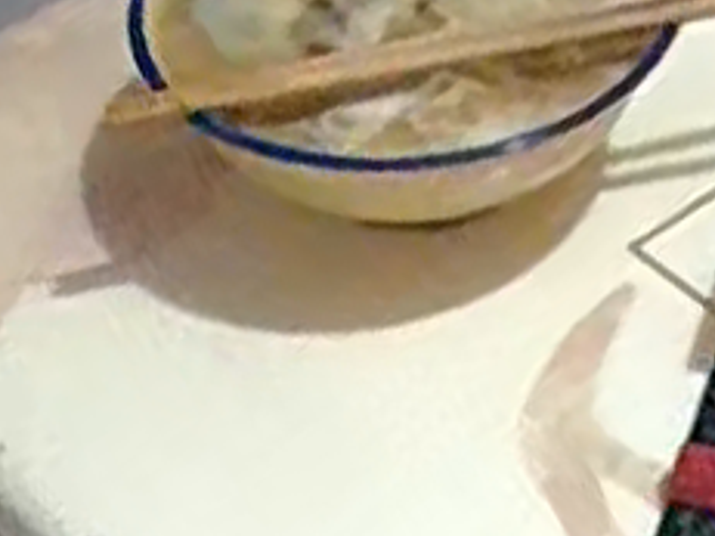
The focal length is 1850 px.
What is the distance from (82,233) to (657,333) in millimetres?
195

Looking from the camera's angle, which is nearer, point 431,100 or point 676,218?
point 431,100

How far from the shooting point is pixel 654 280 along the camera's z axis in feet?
1.92

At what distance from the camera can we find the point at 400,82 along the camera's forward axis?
56.0 centimetres

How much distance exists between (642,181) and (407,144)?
0.341ft

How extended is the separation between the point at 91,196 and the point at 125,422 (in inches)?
2.95

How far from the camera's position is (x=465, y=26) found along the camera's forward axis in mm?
569

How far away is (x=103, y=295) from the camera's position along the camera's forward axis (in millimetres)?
605

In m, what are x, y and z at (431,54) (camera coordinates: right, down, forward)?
(0.022, -0.065, 0.561)

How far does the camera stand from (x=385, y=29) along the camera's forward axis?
0.57 m

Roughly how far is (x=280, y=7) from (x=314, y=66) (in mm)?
35

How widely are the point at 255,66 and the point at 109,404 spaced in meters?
0.12

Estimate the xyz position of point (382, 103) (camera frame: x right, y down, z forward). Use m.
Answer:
(0.007, -0.049, 0.559)

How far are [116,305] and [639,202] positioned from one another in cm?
17.4

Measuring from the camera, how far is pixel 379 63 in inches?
22.17

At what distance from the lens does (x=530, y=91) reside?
56.3 cm

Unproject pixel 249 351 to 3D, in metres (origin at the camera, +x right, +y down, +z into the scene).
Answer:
(-0.034, 0.027, 0.603)

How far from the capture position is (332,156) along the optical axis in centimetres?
54.9

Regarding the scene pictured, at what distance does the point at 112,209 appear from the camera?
61.9cm
